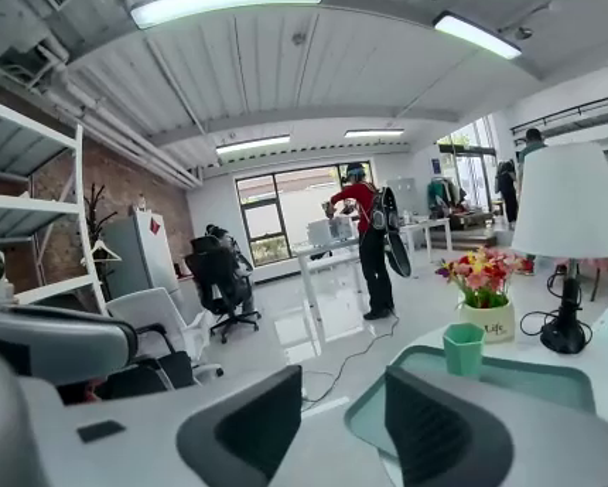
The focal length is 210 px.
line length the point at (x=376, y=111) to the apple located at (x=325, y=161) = can't see any apple
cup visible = yes
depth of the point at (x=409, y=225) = 2.73 metres
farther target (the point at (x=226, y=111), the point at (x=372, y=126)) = the point at (x=372, y=126)
